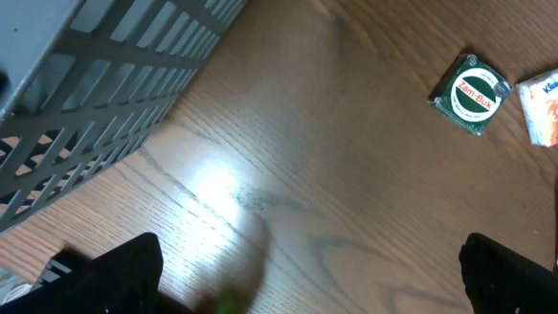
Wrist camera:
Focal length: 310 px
What distance is the grey basket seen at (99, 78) from the robot's fingertips in mm? Just the number.
124
Is the small orange Kleenex pack left or right of the robot hand?
right
Depth reading at the small orange Kleenex pack in mm? Just the number.
321
